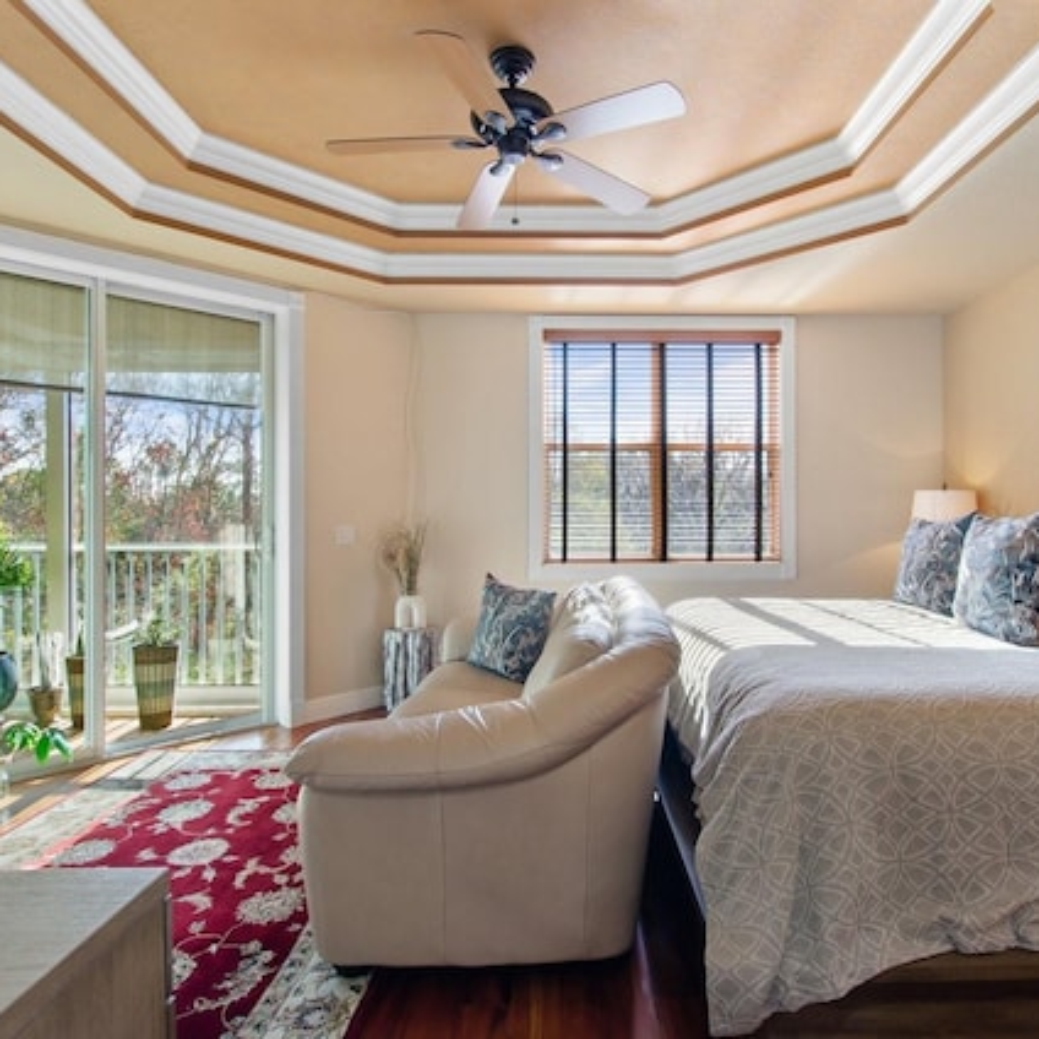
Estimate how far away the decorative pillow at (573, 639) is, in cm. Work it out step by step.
Endpoints: (586, 583), (534, 693)
Real size ≈ 39.7 cm
Size in the image = √((586 - 534)² + (693 - 583)²) = 122 px
Focal length ≈ 660 px
Distance from the camera = focal length × real size / size in the image = 660 × 39.7 / 122 = 214.8 cm
